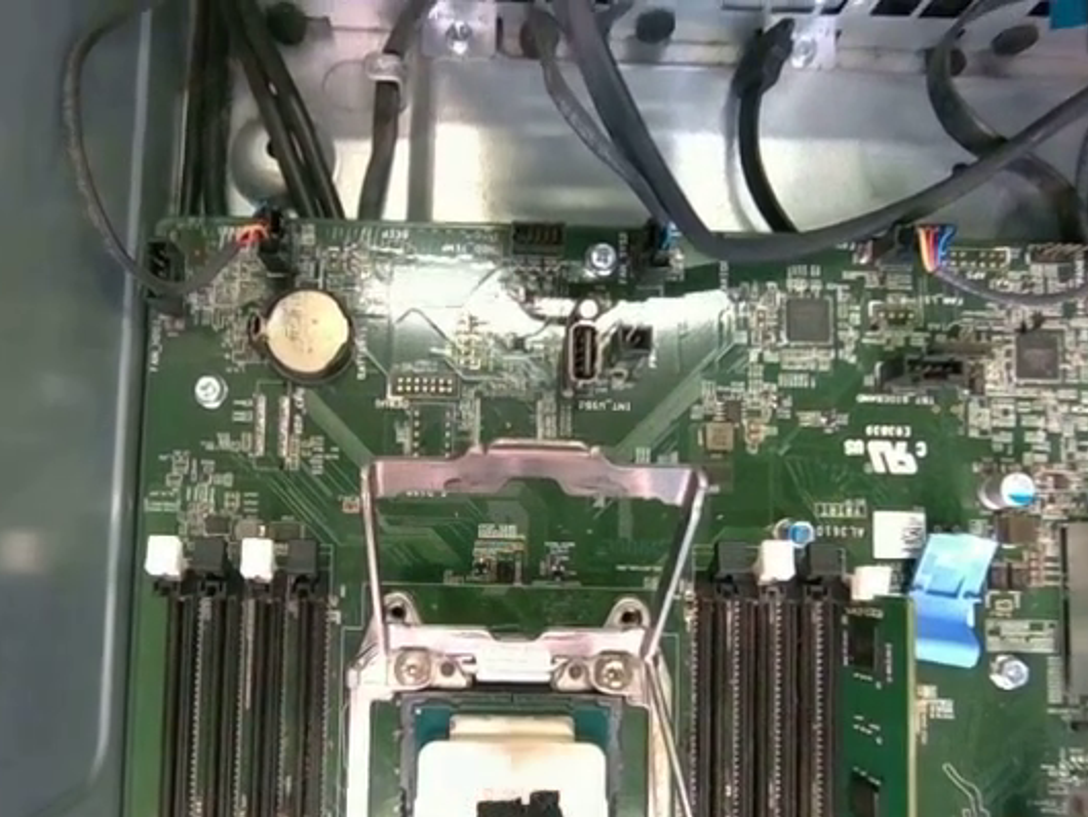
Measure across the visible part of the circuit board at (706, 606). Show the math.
True size ≈ 22.3 cm
Edge pixels: (139, 599), (1065, 612)
Apparent size = √((1065 − 139)² + (612 − 599)²) = 926 px
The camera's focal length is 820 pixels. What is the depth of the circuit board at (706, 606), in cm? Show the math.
Distance = focal length × true size ÷ apparent size = 820 × 22.3 ÷ 926 = 19.7 cm
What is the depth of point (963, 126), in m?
0.192
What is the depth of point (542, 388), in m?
0.198
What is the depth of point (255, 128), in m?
0.218
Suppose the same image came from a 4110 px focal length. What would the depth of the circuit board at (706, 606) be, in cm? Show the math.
Distance = focal length × true size ÷ apparent size = 4110 × 22.3 ÷ 926 = 99.0 cm
